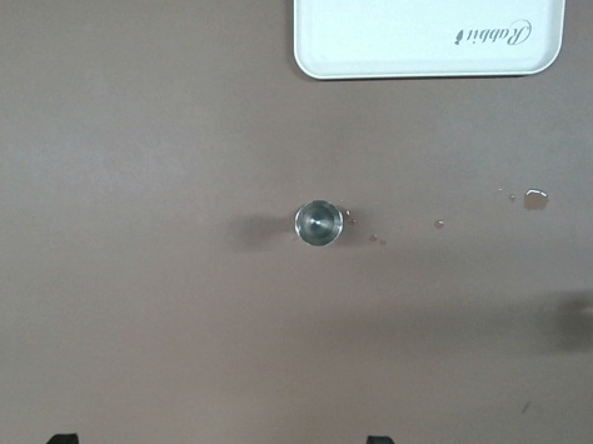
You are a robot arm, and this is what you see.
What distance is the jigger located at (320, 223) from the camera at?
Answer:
595 millimeters.
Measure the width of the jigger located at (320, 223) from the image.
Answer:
61 millimeters.
